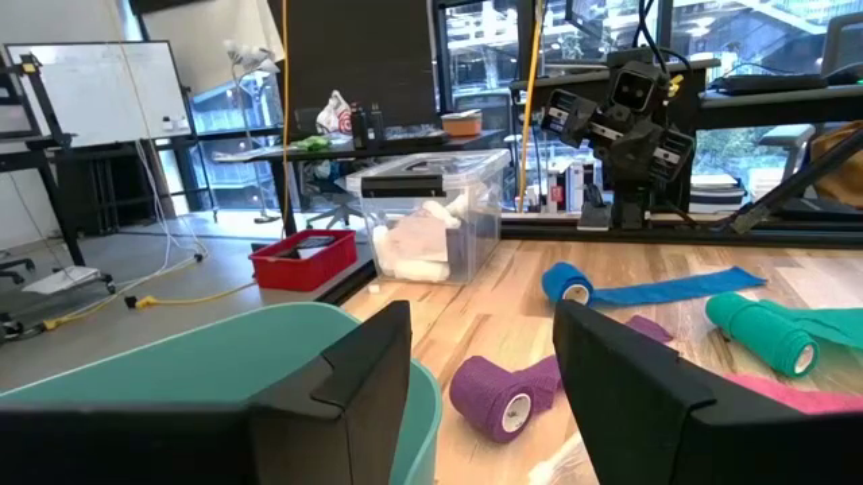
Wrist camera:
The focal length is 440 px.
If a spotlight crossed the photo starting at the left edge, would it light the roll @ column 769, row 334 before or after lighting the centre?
after
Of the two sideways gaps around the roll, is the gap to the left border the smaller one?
no
